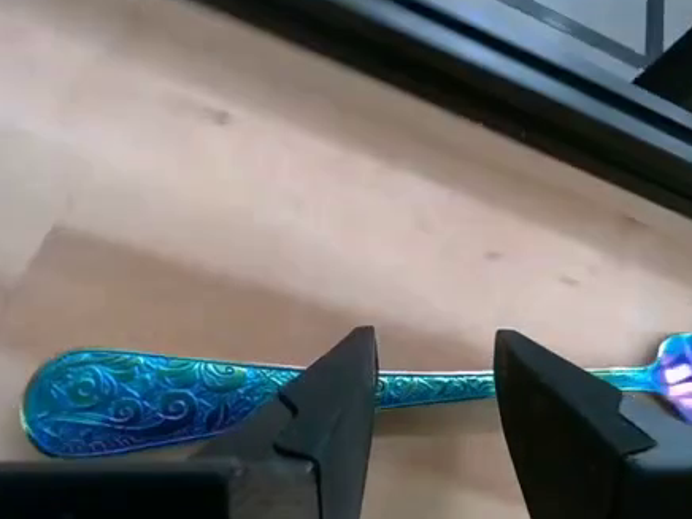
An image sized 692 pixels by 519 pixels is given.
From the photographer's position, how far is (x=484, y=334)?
10.7 centimetres

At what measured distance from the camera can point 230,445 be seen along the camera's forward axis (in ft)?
0.201

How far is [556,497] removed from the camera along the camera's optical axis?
0.241 feet

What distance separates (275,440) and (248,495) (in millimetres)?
25

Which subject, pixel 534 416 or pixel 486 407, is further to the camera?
pixel 486 407

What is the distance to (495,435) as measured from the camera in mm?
102

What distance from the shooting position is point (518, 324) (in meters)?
0.110

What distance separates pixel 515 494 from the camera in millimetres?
99

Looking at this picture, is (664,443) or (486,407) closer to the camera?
(664,443)

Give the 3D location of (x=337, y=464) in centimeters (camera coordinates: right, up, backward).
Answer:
(-0.1, -2.6, -6.6)

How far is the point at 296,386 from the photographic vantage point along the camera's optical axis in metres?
0.077

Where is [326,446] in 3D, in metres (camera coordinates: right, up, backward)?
(-0.002, -0.022, -0.061)

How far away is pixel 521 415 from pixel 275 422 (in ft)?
0.147

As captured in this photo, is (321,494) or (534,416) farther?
(534,416)

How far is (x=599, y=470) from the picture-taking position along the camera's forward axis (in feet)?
0.201

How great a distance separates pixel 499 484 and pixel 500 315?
34 millimetres
